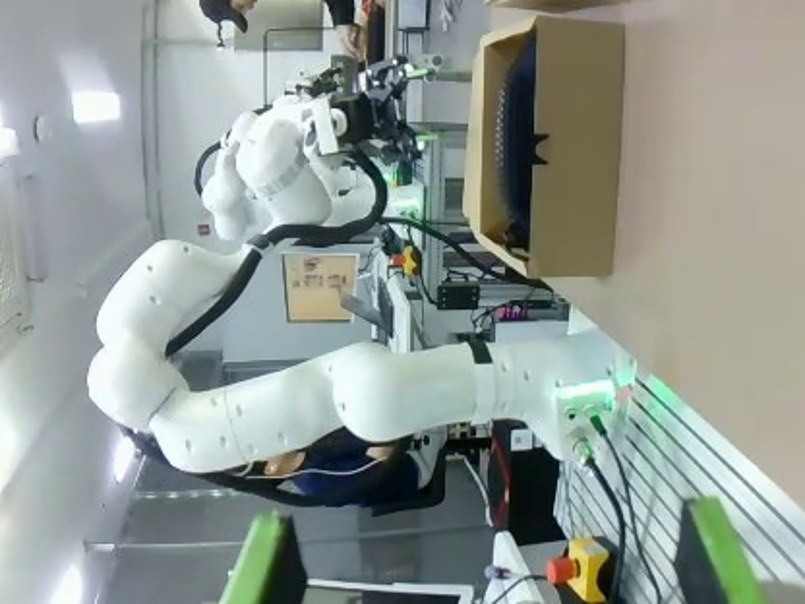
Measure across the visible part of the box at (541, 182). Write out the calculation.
Actual span ≈ 23.6 cm
Endpoints: (535, 277), (552, 18)
Apparent span = √((552 − 535)² + (277 − 18)²) = 260 px
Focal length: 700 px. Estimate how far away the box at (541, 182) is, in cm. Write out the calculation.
Depth = focal length × actual span / apparent span = 700 × 23.6 / 260 = 63.5 cm
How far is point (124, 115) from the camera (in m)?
4.73
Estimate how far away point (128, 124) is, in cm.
483.7
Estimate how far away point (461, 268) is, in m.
2.52
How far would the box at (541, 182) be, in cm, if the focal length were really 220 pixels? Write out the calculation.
Depth = focal length × actual span / apparent span = 220 × 23.6 / 260 = 20.0 cm
